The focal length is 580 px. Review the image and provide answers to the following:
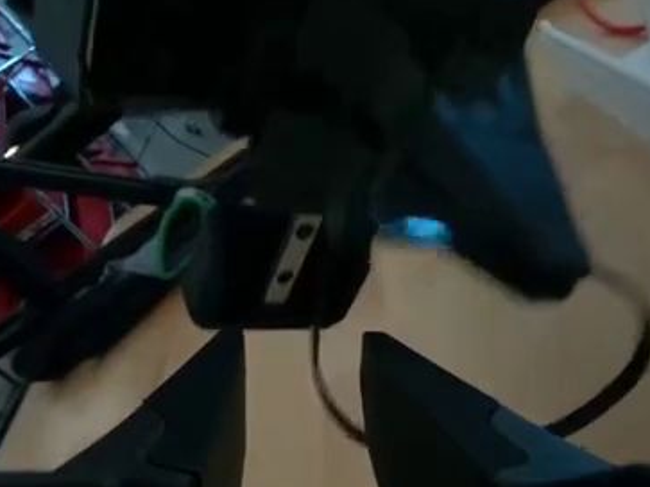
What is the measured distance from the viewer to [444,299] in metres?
0.30

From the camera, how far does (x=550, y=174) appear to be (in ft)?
0.40

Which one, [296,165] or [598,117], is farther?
[598,117]

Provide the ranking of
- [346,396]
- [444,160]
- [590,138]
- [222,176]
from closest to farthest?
[444,160]
[346,396]
[590,138]
[222,176]

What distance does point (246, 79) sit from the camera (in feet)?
0.54

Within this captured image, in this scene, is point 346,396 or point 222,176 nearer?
point 346,396

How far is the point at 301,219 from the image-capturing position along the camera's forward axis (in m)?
0.19

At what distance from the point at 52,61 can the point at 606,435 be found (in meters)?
0.21

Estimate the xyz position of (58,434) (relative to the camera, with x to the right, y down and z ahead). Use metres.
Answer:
(-0.209, 0.150, 0.430)

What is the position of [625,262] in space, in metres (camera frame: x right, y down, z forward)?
(0.120, 0.008, 0.254)

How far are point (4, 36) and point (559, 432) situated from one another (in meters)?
2.73

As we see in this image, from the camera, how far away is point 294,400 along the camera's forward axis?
30.5cm

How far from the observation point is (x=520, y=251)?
118mm

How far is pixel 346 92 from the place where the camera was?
145mm

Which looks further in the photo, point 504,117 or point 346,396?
point 346,396

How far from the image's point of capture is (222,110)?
17.1 centimetres

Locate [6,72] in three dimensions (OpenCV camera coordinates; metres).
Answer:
(-1.266, -0.684, 2.181)

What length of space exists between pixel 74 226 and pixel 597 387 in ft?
6.99

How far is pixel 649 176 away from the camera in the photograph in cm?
28.2

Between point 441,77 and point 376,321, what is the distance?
19.9cm

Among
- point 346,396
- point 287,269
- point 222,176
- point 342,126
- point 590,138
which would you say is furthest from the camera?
point 222,176

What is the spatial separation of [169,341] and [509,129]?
359 mm

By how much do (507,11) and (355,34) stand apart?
0.128 ft
